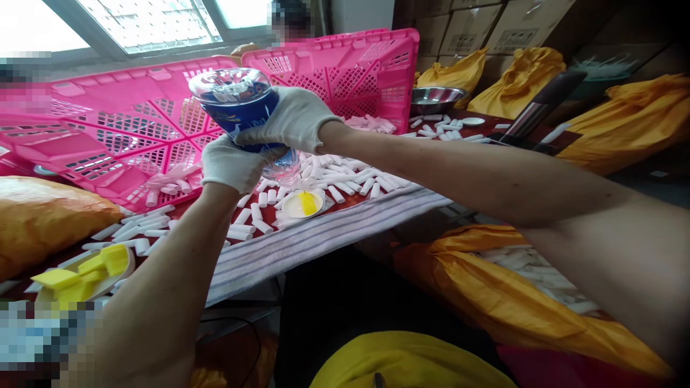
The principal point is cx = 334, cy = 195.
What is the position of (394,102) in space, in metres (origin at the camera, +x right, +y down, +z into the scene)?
(0.218, -0.450, 0.618)

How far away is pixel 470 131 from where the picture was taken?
2.132ft

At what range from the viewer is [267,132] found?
7.22 inches

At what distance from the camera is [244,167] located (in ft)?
0.661

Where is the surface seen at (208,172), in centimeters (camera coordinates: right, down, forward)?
(-14.7, -3.6, 19.8)

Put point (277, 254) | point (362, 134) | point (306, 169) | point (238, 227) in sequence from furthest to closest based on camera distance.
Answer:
point (306, 169) → point (238, 227) → point (277, 254) → point (362, 134)

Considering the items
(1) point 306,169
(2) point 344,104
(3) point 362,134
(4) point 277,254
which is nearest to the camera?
(3) point 362,134

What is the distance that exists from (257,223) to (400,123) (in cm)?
67.3

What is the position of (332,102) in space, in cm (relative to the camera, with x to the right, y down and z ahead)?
(-0.5, -48.8, 67.3)

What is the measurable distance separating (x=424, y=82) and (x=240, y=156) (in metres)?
1.736

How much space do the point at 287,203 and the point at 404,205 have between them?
0.281 m

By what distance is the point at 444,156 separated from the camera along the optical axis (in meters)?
0.150

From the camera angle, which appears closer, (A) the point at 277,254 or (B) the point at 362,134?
(B) the point at 362,134

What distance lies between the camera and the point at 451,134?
1.991ft

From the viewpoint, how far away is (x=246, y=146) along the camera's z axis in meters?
0.219

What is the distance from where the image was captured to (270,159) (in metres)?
0.227

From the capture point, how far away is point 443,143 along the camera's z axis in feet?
0.494

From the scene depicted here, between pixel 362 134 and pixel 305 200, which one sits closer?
pixel 362 134

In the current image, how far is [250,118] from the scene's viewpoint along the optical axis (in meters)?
0.181

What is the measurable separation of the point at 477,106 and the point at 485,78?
0.271 metres

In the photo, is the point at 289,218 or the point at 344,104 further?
the point at 344,104

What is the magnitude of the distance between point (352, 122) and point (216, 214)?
70.2 centimetres

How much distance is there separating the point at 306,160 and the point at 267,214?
25.0 centimetres
